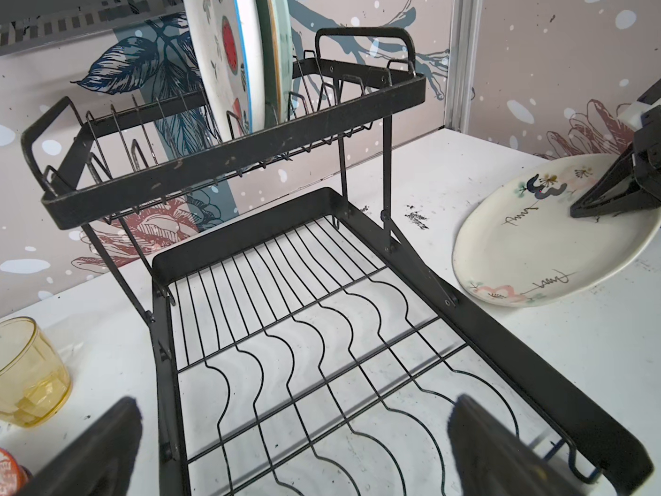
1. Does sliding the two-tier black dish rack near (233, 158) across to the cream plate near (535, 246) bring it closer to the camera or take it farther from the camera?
farther
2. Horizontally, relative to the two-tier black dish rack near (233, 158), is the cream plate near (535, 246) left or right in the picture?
right
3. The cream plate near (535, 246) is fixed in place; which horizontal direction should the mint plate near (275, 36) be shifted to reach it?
right
